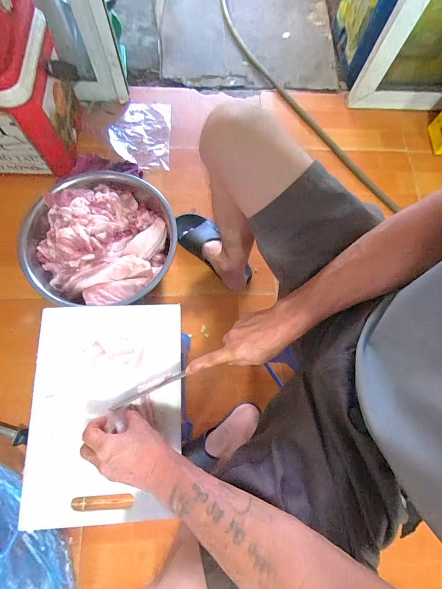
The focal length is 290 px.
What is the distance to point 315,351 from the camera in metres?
0.430

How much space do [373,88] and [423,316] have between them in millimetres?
983

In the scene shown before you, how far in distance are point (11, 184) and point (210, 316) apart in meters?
0.712

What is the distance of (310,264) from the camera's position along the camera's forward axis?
1.395ft

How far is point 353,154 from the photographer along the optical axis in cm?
96.1

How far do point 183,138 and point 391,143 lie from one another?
2.269 feet

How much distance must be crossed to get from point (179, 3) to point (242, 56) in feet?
1.122

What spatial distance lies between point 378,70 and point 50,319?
113.2 cm

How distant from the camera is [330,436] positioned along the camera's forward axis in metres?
0.352

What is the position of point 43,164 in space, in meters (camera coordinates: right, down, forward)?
(-0.484, -0.356, 0.794)

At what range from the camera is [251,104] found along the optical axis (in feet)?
3.266

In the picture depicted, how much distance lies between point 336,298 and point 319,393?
12.5 centimetres

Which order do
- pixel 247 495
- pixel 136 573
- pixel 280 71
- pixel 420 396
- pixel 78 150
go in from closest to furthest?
pixel 420 396
pixel 247 495
pixel 136 573
pixel 78 150
pixel 280 71

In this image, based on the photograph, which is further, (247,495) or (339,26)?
(339,26)

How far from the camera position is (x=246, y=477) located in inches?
15.09

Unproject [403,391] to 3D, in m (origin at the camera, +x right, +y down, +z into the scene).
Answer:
(0.170, 0.090, 0.271)

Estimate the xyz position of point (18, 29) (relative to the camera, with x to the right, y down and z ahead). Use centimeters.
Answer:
(-39.9, -52.3, 57.2)

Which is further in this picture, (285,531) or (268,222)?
(268,222)

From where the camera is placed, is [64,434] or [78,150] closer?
[64,434]

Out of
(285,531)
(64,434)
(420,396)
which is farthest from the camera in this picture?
(64,434)

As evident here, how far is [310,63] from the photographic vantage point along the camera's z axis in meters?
1.018

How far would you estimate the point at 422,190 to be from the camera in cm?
94.0

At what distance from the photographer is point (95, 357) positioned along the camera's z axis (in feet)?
1.631
